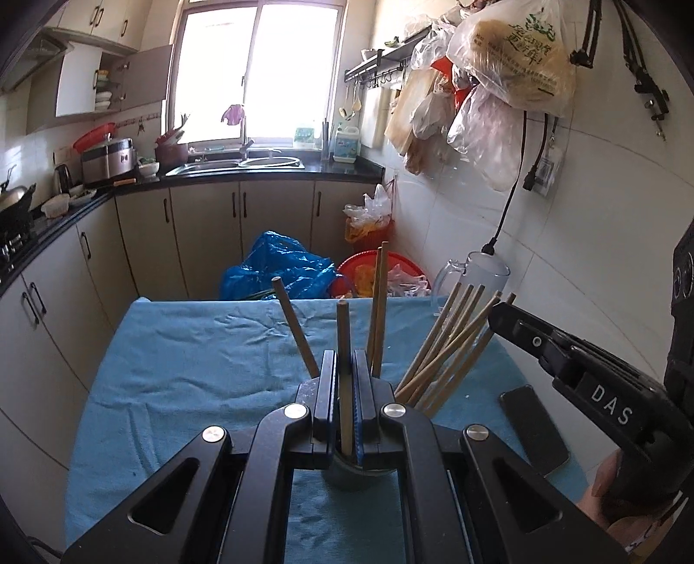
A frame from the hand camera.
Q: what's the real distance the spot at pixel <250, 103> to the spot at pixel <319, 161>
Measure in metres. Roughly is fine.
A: approx 0.66 metres
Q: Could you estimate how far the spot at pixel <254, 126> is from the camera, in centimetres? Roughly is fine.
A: I'd say 147 centimetres.
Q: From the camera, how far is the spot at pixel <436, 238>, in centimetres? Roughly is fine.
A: It's 87 centimetres away.
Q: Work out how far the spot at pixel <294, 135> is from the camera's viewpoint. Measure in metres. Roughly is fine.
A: I'd estimate 1.54 metres.
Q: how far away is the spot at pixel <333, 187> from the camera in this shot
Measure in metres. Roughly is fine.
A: It's 1.25 metres away.
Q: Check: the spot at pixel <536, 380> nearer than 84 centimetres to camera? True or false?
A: True.
